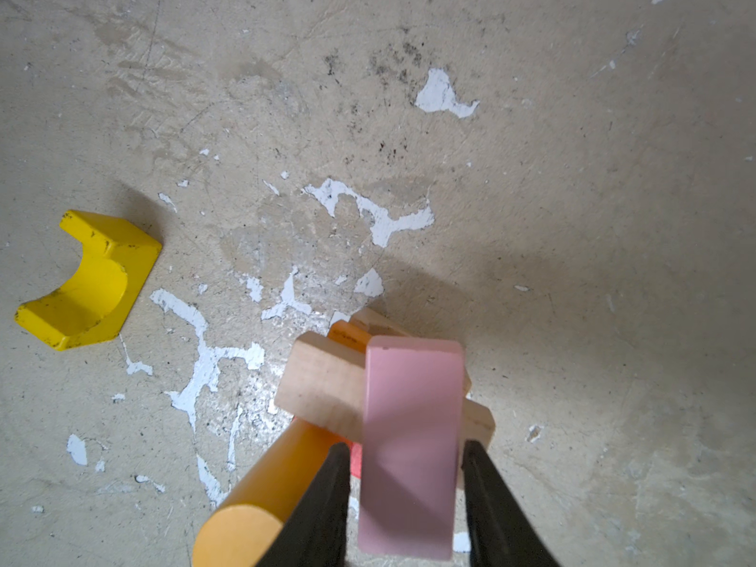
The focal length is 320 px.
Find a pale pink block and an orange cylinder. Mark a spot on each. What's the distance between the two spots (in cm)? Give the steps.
Pale pink block: pixel (415, 369), depth ≈ 9.3 cm
Orange cylinder: pixel (243, 526), depth ≈ 8.3 cm
Difference in the image plane ≈ 5.7 cm
Depth difference = 9.3 − 8.3 = 1.0 cm
Distance = √(difference in the image plane² + depth difference²) = √(5.7² + 1.0²) = 5.8 cm
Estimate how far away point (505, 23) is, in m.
0.16
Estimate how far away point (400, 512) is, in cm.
9.1
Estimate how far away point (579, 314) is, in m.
0.16
